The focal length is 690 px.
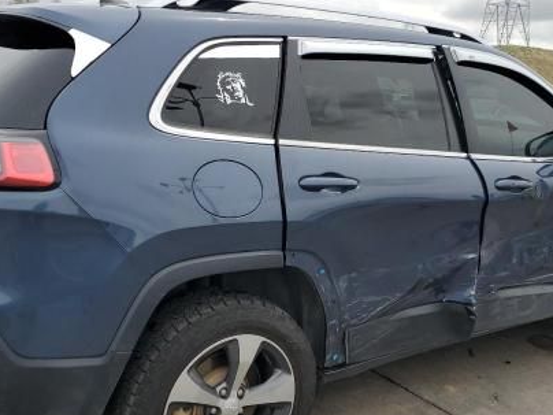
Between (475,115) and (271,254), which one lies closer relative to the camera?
(271,254)

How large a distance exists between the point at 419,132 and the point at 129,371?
156 centimetres

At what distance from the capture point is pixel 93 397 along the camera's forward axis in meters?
2.19

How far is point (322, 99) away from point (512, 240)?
4.08 ft

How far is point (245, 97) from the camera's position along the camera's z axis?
249 centimetres

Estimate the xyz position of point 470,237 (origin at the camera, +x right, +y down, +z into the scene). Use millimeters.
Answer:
(862, 134, 3055)

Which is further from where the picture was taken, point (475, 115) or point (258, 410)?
point (475, 115)

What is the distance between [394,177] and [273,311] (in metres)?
0.74

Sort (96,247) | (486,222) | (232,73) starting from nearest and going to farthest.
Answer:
(96,247)
(232,73)
(486,222)

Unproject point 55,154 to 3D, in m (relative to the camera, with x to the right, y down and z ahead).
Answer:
(-0.66, -0.16, 2.06)

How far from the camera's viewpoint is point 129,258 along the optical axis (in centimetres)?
213

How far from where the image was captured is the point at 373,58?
2885 mm

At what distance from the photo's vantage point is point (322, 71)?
2713 millimetres

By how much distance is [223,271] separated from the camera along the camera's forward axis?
7.69ft

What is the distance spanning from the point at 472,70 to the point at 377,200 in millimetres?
983

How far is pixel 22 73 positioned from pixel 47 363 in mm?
926

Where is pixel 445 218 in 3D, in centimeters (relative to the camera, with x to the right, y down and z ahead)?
(72, 5, 293)

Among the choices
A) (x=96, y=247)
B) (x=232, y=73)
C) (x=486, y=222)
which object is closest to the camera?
(x=96, y=247)

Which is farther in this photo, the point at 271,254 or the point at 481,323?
the point at 481,323

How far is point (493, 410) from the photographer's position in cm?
335

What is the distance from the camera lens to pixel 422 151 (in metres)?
2.92

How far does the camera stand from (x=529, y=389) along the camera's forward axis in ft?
11.8

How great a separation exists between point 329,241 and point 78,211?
0.94 metres
